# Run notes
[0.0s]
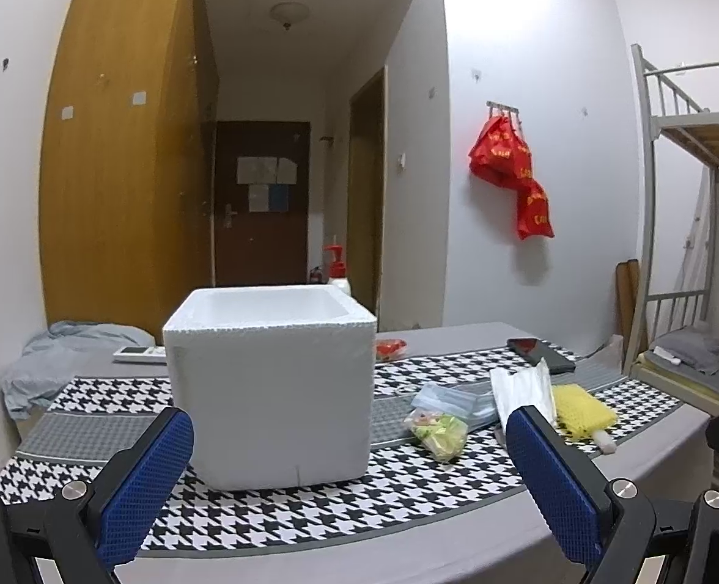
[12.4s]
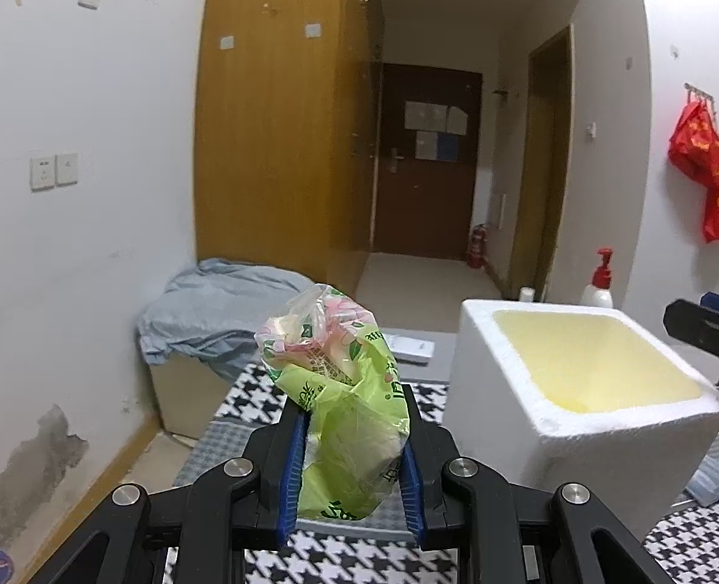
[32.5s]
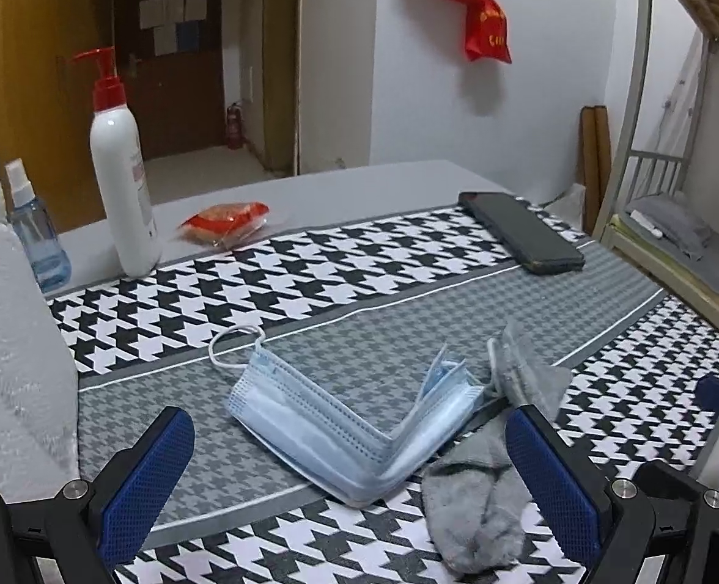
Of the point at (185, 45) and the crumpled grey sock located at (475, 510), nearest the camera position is the crumpled grey sock located at (475, 510).
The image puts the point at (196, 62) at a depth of 2.82 metres.
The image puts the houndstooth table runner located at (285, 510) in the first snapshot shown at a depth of 0.29 metres.
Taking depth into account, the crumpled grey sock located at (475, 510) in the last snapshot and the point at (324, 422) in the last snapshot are 0.08 metres apart.
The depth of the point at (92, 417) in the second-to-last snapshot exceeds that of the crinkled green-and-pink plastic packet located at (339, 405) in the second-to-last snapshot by 0.81 metres.
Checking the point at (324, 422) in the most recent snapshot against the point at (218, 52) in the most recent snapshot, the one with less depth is the point at (324, 422) in the most recent snapshot.
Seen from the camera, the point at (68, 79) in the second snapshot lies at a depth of 0.64 metres.
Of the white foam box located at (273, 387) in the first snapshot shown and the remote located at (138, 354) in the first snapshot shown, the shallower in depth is the white foam box.
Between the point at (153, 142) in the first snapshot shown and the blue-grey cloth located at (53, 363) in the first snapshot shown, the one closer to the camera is the blue-grey cloth located at (53, 363) in the first snapshot shown.
